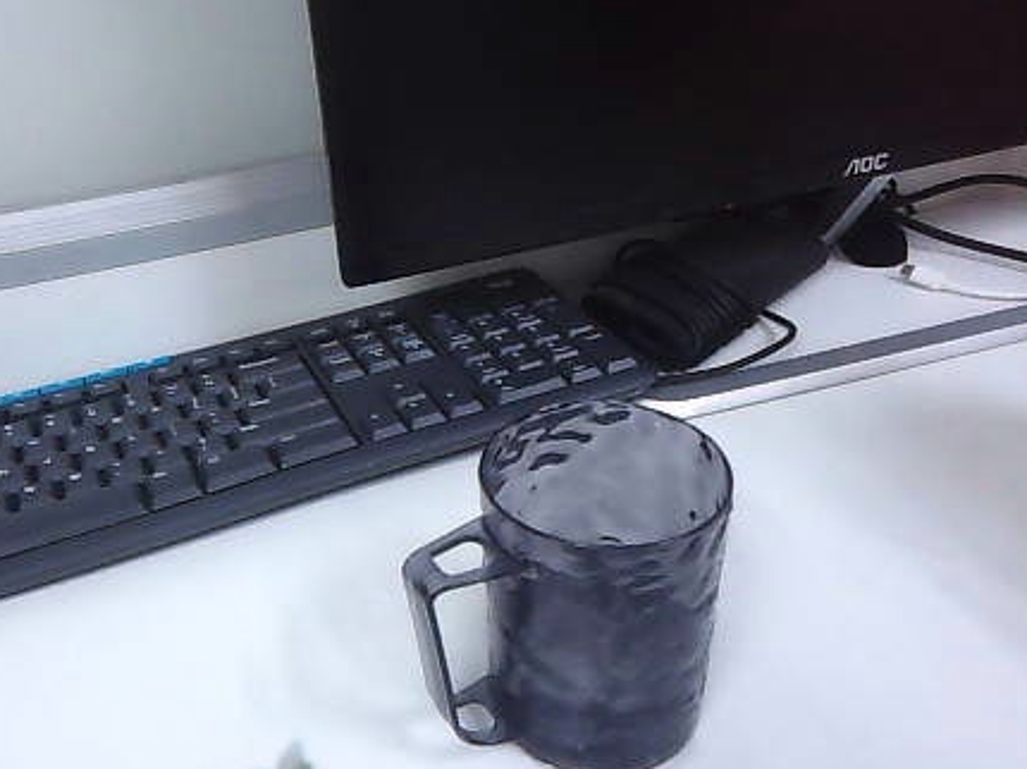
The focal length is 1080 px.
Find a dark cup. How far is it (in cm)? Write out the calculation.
Position in the image: (610, 493)
Endpoints: (535, 755), (587, 401)
Size in the image = √((587 − 535)² + (755 − 401)²) = 358 px
Real size ≈ 12.0 cm
Depth = focal length × real size / size in the image = 1080 × 12.0 / 358 = 36.2 cm
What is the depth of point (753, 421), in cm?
52.1
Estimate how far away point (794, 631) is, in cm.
40.3
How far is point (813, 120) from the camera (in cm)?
53.1
